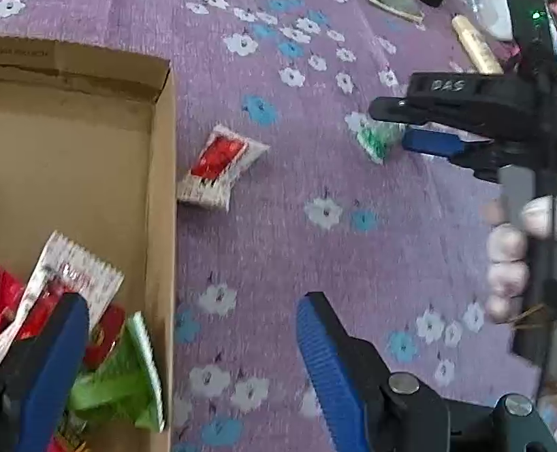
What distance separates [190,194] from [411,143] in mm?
193

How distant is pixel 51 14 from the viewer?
0.820 feet

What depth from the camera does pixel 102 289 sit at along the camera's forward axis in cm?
17.3

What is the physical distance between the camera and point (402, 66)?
0.382 metres

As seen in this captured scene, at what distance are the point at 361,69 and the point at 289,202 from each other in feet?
0.541

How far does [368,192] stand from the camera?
29.7 cm

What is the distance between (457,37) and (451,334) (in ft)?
1.280

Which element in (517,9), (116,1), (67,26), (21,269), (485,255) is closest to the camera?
(21,269)

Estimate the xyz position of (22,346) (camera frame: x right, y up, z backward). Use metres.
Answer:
(-0.057, -0.030, -0.081)

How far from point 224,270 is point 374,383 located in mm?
157

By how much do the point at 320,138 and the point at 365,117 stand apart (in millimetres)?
54

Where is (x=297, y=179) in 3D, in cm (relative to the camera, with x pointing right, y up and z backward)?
(1.3, 3.0, -27.7)

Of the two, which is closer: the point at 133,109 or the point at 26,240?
the point at 26,240

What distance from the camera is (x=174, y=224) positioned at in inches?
7.45

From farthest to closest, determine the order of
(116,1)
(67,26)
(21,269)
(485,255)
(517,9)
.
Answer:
(485,255), (116,1), (67,26), (517,9), (21,269)

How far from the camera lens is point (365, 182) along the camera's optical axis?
0.300 metres

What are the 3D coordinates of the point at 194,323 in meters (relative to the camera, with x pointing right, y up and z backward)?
(-0.043, -0.051, -0.213)

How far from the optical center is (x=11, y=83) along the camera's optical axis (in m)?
0.213

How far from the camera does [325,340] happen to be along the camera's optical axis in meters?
0.100

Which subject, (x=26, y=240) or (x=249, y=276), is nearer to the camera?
(x=26, y=240)

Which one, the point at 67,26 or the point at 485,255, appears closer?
the point at 67,26

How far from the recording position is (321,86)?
1.057ft

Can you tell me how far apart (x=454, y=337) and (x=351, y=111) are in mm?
190
